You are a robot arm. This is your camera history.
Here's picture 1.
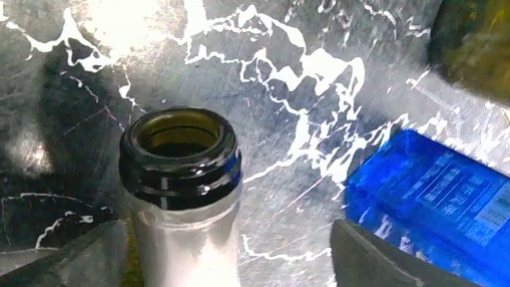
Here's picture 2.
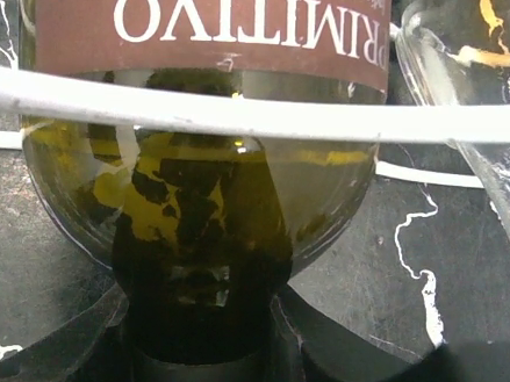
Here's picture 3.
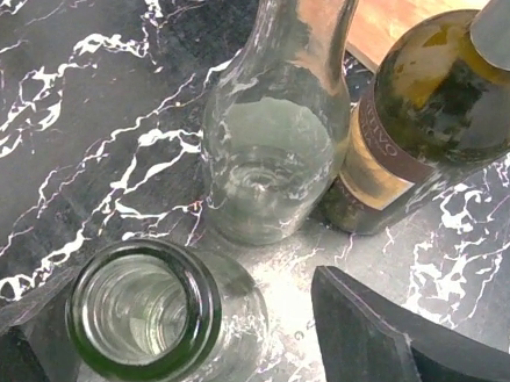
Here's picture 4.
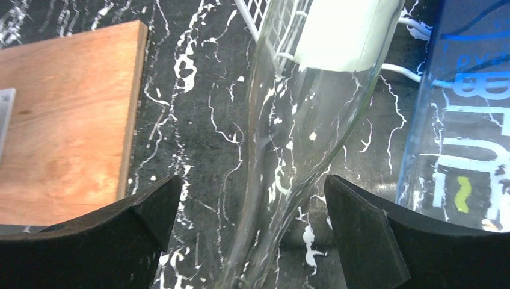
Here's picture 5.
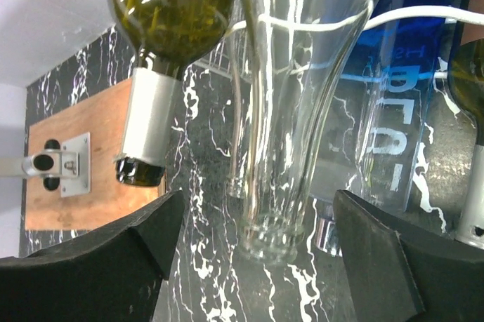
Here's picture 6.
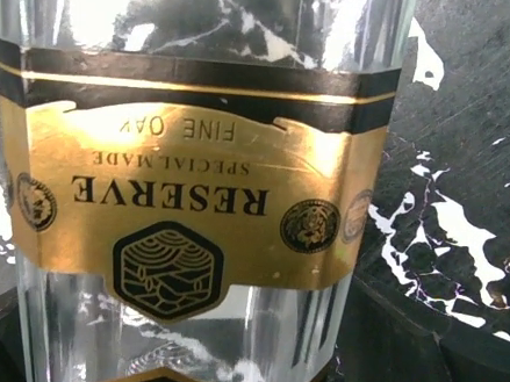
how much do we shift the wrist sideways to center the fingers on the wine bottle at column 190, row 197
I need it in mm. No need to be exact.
left: 1 millimeter
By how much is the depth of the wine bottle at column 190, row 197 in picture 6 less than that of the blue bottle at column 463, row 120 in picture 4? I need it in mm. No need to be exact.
106 millimeters
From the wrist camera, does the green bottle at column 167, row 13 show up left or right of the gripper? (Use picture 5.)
left
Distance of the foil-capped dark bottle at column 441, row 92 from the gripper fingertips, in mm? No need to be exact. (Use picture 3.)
136 millimeters
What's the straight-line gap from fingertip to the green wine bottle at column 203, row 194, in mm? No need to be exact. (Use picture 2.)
67 millimeters
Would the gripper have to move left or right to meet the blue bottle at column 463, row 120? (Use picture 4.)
right
